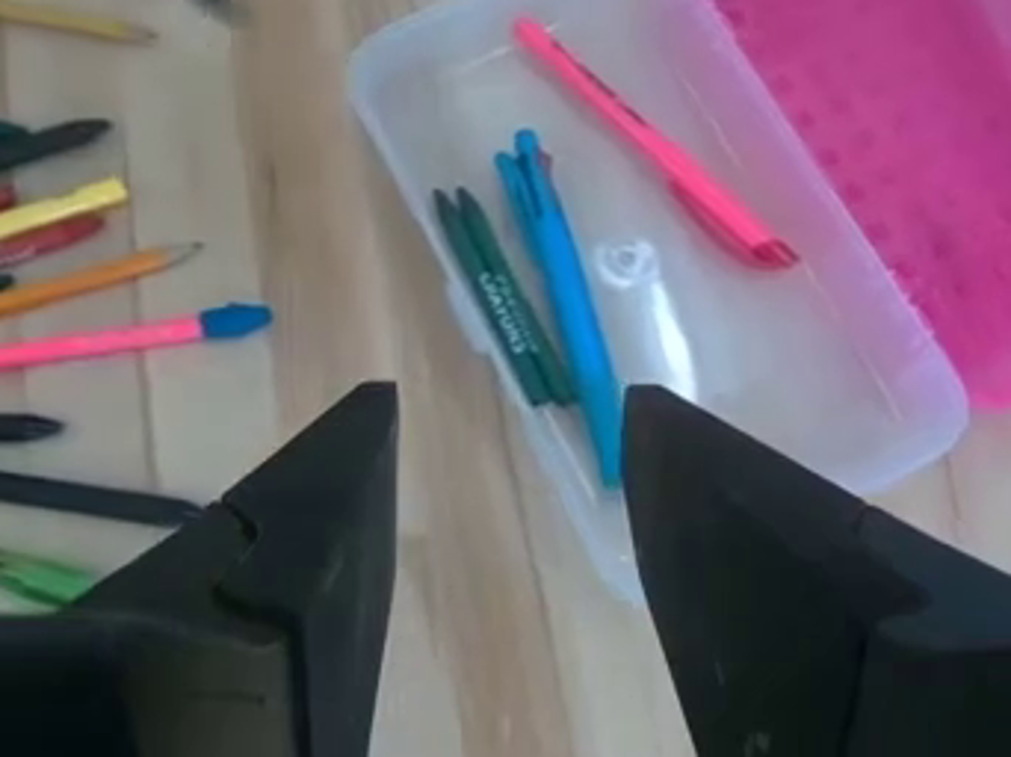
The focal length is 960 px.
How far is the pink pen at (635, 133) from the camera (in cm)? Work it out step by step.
Physical span ≈ 13.6 cm
Endpoints: (515, 22), (779, 268)
Apparent span = sqrt((779 - 515)^2 + (268 - 22)^2) = 361 px
Distance from the camera = focal length * physical span / apparent span = 960 * 13.6 / 361 = 36.2 cm
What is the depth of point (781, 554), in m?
0.068
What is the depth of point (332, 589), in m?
0.068
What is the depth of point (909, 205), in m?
0.366
